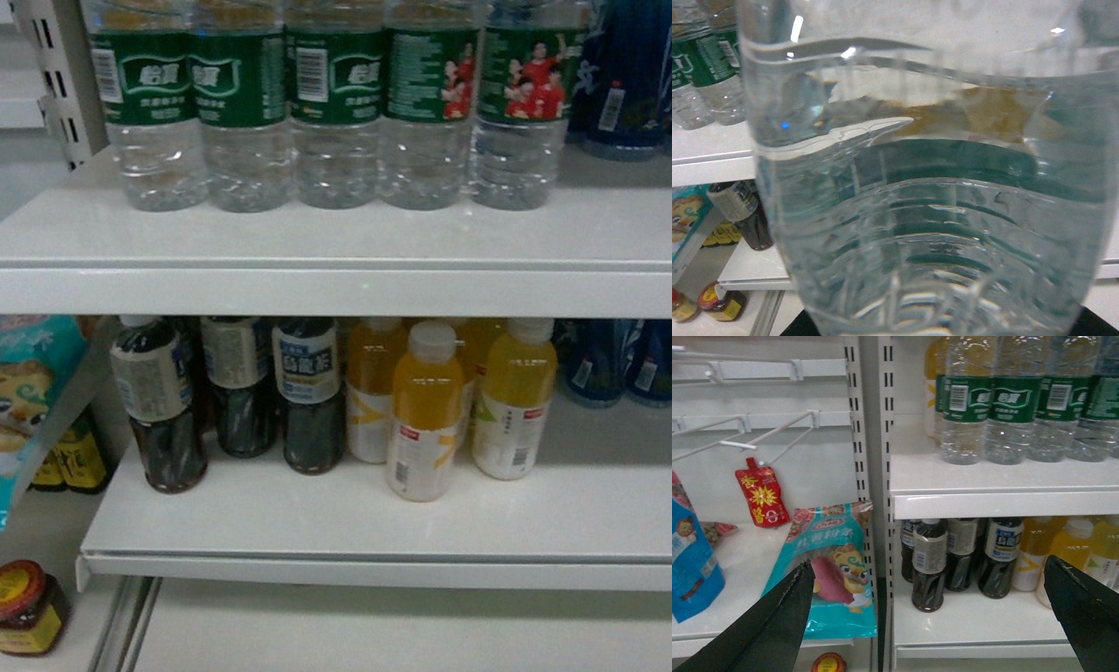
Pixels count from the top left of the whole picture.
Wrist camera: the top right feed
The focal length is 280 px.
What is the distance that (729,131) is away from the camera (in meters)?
0.392

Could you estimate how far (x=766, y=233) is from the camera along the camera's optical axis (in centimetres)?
59.3

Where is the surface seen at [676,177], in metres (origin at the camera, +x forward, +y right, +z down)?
(0.358, -0.290, 0.001)

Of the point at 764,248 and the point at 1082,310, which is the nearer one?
the point at 1082,310

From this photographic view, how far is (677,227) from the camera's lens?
575 mm

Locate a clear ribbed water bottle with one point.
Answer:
[930, 211]

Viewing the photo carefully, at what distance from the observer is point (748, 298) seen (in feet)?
2.625

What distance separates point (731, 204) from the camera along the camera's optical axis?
518 millimetres

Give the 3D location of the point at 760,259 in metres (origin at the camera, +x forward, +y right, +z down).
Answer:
(0.591, -0.299, 0.179)

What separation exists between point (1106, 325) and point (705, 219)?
2.441 ft

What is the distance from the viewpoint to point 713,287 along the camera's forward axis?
72.0 cm

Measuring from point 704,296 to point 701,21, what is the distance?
0.675 meters

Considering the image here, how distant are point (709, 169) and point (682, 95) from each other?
133mm

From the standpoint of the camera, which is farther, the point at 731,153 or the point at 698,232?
the point at 698,232

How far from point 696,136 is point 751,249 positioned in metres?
0.310

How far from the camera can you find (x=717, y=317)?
0.726 metres

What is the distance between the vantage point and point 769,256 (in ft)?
1.946

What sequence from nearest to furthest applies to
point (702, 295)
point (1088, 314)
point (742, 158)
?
point (1088, 314)
point (742, 158)
point (702, 295)
